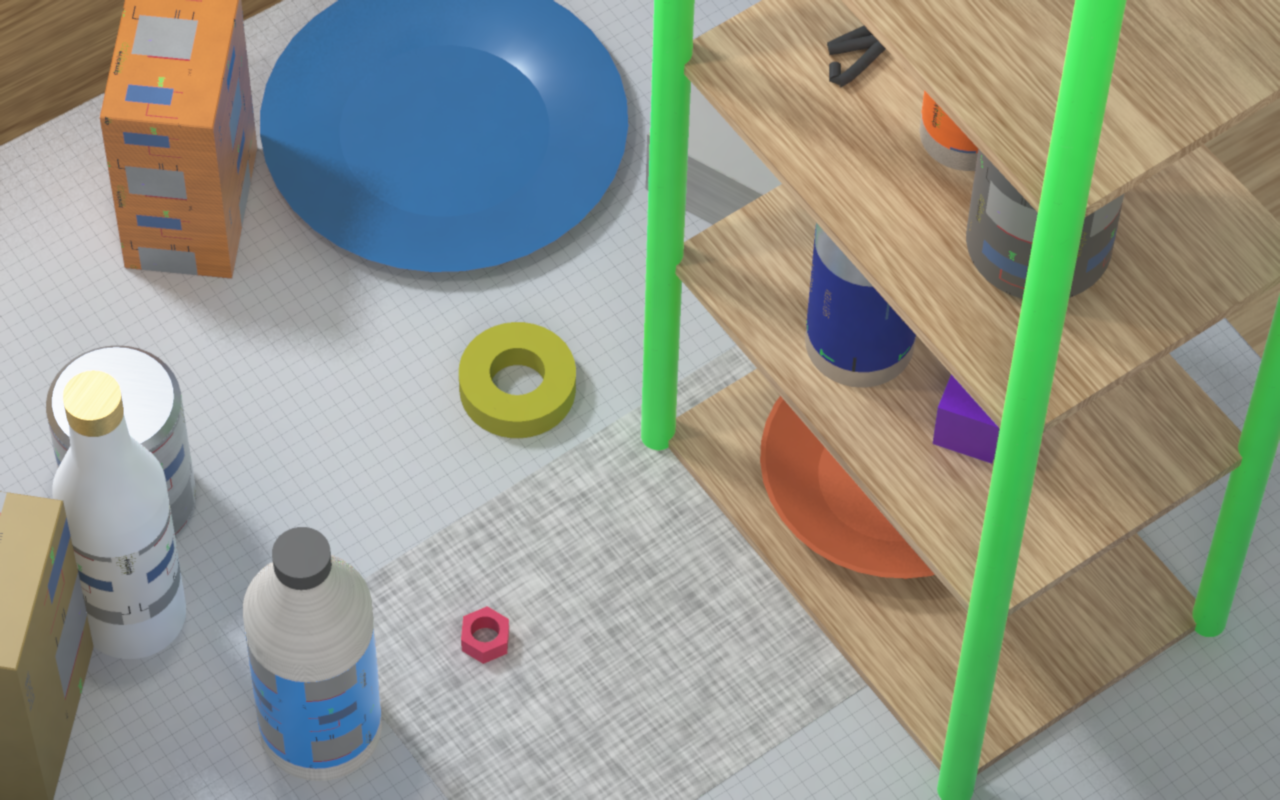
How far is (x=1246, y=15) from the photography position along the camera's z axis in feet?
5.959

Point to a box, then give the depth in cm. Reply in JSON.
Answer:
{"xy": [180, 135], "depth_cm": 227.2}

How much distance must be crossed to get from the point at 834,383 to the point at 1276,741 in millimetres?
335

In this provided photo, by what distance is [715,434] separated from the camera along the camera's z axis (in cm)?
233.2

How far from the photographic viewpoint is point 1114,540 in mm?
2091

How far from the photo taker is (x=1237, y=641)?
2276 millimetres

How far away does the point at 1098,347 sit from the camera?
1938mm

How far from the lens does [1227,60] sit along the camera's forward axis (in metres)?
1.803

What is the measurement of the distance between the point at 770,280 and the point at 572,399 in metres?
0.215

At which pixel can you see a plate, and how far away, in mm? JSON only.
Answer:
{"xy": [443, 128], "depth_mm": 2448}

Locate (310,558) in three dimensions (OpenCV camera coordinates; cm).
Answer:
(-16.8, 8.1, 207.2)

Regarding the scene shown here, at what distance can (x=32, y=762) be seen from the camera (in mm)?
2162

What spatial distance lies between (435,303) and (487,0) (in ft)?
0.706

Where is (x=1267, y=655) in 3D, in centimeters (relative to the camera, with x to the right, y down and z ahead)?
(35.1, 14.3, 227.2)

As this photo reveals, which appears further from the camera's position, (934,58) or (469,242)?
(469,242)

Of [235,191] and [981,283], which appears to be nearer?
[981,283]

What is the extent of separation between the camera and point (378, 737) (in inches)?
87.82

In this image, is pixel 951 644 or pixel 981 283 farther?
pixel 951 644

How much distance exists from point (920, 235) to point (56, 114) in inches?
35.52
